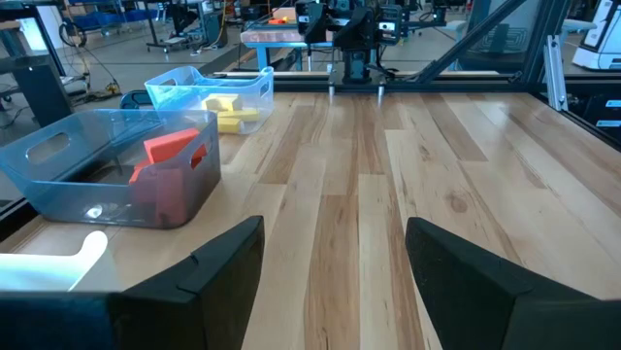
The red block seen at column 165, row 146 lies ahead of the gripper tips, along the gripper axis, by 22.1cm.
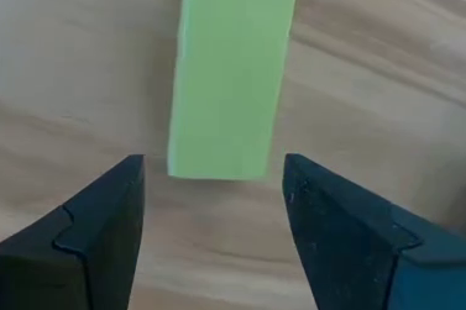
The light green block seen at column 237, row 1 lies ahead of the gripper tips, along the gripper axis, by 1.5cm.
